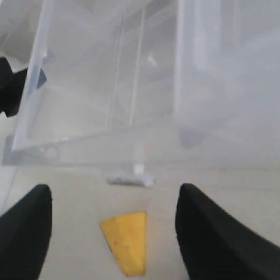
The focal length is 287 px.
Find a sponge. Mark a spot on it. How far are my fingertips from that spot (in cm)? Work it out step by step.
Where the fingertips would meet: pixel (112, 204), depth: about 12.0 cm
Sponge: pixel (127, 240), depth: about 31.7 cm
Ahead = object depth - fingertip depth = 31.7 - 12.0 = 19.7 cm
Right of the fingertips: about 1.5 cm
Down from the fingertips: about 9.2 cm
Distance = sqrt(ahead^2 + right^2 + down^2) = sqrt(19.7^2 + 1.5^2 + 9.2^2) = 21.8 cm
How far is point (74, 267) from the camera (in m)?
0.435
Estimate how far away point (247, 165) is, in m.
0.262
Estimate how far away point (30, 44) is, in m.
0.294
